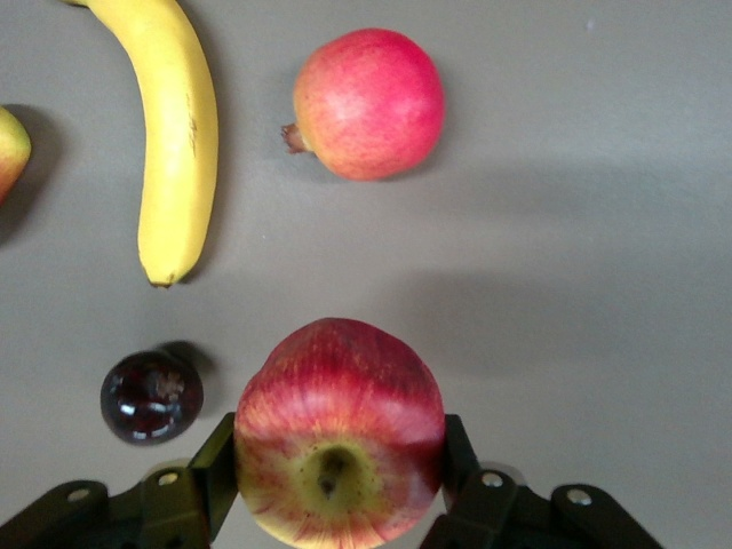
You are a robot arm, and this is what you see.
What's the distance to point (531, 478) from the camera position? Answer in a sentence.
Point (531, 478) appears at a camera distance of 0.321 meters.
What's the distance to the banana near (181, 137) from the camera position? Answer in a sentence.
The banana near (181, 137) appears at a camera distance of 0.245 meters.
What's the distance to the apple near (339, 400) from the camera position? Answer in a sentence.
The apple near (339, 400) appears at a camera distance of 0.125 meters.
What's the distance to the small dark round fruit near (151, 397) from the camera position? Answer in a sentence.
The small dark round fruit near (151, 397) appears at a camera distance of 0.268 meters.
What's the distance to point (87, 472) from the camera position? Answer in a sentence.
Point (87, 472) appears at a camera distance of 0.344 meters.
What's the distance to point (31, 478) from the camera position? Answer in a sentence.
Point (31, 478) appears at a camera distance of 0.348 meters.
